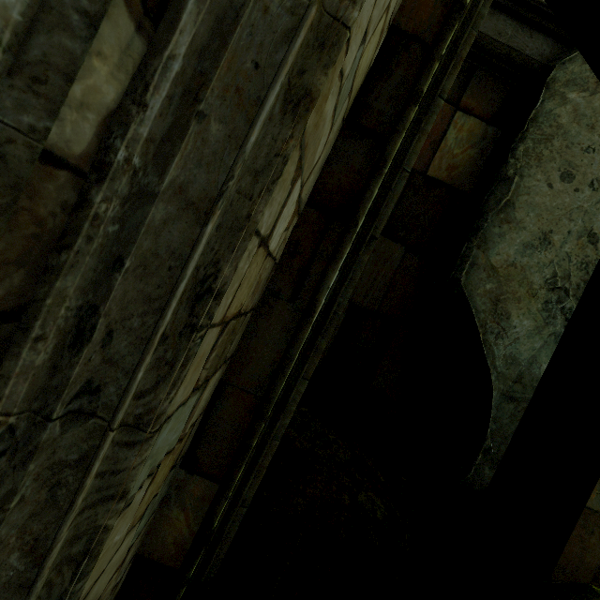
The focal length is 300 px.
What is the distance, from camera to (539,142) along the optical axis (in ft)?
13.7

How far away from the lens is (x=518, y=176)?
4.16 meters

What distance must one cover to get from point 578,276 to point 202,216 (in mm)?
5086

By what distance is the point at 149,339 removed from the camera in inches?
32.6

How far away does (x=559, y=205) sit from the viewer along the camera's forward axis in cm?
405

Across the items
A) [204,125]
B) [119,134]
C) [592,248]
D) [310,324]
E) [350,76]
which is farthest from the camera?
[592,248]

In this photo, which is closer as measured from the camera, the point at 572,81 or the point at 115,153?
the point at 115,153

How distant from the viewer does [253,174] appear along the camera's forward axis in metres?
0.86

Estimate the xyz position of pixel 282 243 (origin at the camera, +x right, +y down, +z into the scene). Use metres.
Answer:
(-0.11, -0.36, 1.88)

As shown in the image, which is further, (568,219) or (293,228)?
(568,219)

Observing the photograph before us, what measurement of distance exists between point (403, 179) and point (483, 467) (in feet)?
14.3

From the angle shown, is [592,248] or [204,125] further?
[592,248]

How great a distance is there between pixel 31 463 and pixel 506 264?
4.97m

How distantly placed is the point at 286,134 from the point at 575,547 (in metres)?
3.08

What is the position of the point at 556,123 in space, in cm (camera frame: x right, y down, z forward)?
(357, -246, 418)

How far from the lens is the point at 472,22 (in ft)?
7.01

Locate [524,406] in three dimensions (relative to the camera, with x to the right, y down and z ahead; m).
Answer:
(3.11, 1.47, 4.15)

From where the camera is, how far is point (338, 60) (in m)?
1.04

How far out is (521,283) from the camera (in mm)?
4098

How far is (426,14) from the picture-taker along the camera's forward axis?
2.05 metres

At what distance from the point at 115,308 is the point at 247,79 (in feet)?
2.34

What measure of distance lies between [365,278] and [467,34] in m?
3.05

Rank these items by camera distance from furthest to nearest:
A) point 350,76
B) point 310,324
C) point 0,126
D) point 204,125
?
point 310,324
point 350,76
point 204,125
point 0,126
